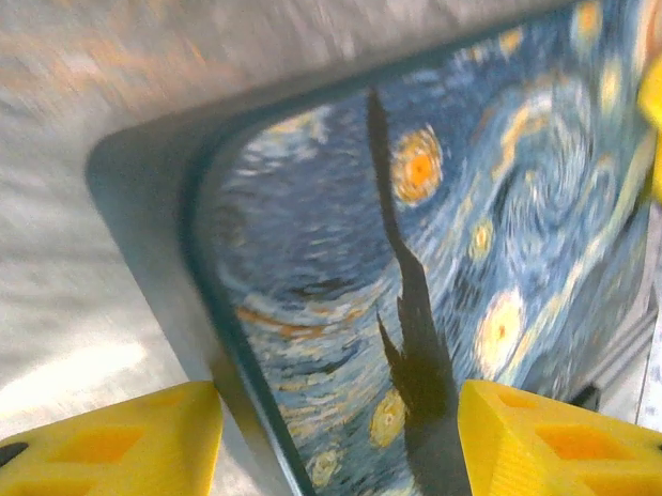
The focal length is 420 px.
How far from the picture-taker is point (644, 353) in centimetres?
52.7

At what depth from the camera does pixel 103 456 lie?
2.70 inches

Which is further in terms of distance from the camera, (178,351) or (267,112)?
(178,351)

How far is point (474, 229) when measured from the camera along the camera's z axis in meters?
0.120

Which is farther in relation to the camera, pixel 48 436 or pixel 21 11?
pixel 21 11

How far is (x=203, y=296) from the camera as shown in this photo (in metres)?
0.076

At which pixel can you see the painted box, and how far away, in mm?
(415, 256), 106 mm

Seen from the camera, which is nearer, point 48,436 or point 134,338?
point 48,436

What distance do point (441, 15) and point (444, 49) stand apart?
0.091 m

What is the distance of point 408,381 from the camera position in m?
0.109

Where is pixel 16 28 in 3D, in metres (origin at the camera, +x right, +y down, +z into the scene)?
(-0.068, -0.048, 0.089)

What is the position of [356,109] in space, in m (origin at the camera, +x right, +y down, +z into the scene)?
(0.005, -0.029, 0.089)

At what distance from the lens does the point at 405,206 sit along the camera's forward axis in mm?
102

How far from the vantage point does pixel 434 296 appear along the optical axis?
0.113 metres

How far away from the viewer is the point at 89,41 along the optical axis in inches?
3.87

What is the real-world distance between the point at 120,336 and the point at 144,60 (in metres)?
0.075

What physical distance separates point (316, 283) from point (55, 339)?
0.235ft

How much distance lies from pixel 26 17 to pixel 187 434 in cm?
9.5
